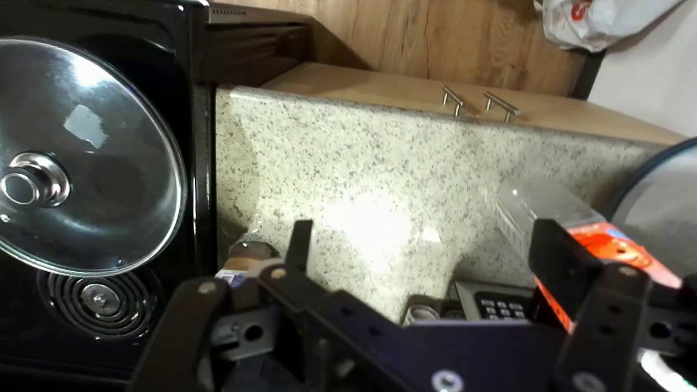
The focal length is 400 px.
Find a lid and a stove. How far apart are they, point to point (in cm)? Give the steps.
Lid: at (93, 188), depth ≈ 46.5 cm
Stove: at (182, 45), depth ≈ 43.5 cm
Difference in the image plane ≈ 19.4 cm
Depth difference = 46.5 - 43.5 = 3.0 cm
Straight-line distance = sqrt(difference in the image plane^2 + depth difference^2) = sqrt(19.4^2 + 3.0^2) = 19.6 cm
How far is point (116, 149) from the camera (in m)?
0.446
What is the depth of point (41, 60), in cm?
40.1
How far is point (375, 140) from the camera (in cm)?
54.5
